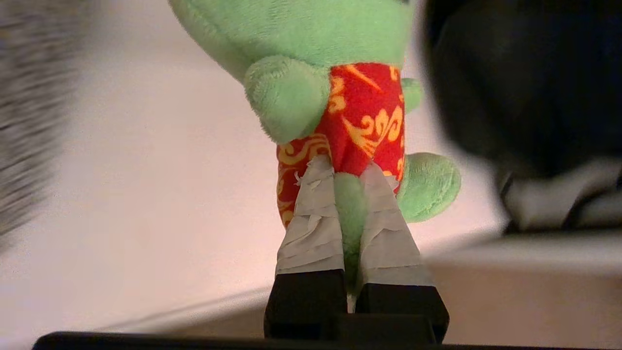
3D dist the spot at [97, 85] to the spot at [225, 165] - 15.3 centimeters.
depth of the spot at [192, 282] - 31.6 centimeters.
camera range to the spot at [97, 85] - 32.7 centimeters.
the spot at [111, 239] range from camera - 29.9 centimeters.
